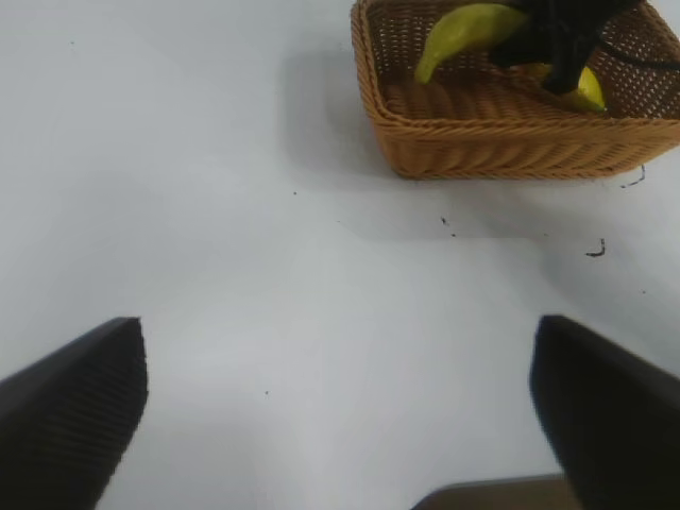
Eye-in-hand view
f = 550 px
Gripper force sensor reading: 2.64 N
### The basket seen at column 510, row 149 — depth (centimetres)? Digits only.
38.9

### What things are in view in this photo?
A basket, yellow fruit-like items, a white surface, dark gripper parts

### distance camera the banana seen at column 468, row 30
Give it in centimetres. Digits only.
42.1

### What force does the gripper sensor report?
The gripper sensor reports a force of 2.64 N.

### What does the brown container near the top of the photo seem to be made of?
It seems to be made of woven wicker or a similar material.

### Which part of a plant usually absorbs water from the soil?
The roots usually absorb water from the soil.

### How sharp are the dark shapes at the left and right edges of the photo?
Blurry and out of focus

